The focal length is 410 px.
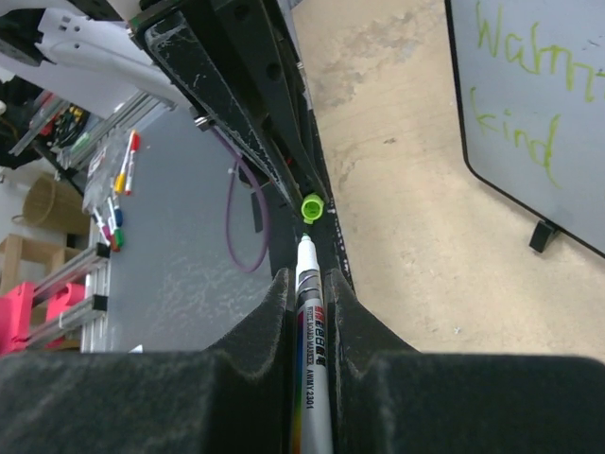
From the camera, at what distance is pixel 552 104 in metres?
0.250

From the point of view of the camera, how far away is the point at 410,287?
42.3cm

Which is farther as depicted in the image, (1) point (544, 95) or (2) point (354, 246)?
(2) point (354, 246)

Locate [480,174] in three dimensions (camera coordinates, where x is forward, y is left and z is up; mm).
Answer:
(385, -170, 50)

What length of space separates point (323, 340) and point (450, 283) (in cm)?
32.5

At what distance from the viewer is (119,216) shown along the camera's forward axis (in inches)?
32.58

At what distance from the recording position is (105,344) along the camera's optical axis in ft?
2.414

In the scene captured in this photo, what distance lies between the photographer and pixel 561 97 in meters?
0.241

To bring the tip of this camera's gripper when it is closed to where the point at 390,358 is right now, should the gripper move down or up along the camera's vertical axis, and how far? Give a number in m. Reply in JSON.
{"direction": "up", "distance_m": 0.016}

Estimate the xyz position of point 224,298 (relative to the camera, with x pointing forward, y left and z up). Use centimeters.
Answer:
(58.0, 10.9, -10.0)

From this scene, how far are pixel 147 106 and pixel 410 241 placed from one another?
709 mm

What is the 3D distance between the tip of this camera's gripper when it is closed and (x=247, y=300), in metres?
0.418

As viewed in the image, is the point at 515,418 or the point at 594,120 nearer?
the point at 515,418

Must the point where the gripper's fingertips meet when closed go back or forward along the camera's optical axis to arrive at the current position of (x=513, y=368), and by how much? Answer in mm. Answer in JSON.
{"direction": "back", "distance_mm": 116}

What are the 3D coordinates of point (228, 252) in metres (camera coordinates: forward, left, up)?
(0.603, 0.108, -0.037)

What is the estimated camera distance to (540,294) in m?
0.347

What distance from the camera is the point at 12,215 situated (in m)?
2.563

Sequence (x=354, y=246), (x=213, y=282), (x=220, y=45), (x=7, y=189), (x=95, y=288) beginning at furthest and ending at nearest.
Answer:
(x=7, y=189) > (x=95, y=288) > (x=213, y=282) > (x=354, y=246) > (x=220, y=45)

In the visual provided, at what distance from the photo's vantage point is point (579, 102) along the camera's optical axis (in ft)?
0.760

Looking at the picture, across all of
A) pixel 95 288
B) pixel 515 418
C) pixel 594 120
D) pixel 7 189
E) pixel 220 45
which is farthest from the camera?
pixel 7 189

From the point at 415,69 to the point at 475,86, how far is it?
0.214m

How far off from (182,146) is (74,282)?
1.260ft

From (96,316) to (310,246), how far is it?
2.348ft

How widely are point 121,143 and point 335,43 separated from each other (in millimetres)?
515

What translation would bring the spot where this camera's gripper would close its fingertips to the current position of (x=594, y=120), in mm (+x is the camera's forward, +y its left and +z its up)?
(84, -167, 90)

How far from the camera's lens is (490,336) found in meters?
0.362
